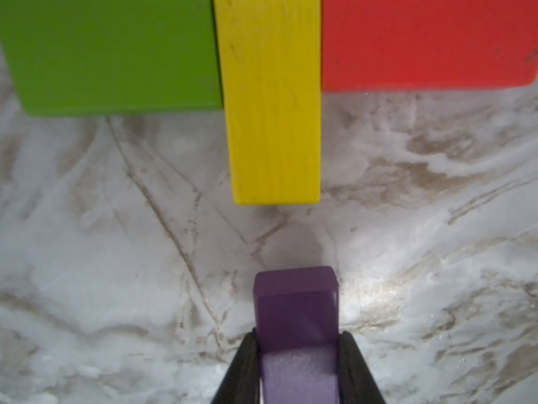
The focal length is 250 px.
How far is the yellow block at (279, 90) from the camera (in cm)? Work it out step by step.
Real size ≈ 2.8 cm
Opposite edges: (223, 90), (321, 90)
Size in the image = 321 - 223 = 98 px
Distance from the camera = focal length * real size / size in the image = 250 * 2.8 / 98 = 7.1 cm
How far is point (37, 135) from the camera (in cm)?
9.0
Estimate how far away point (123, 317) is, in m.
0.113
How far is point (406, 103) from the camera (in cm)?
8.5
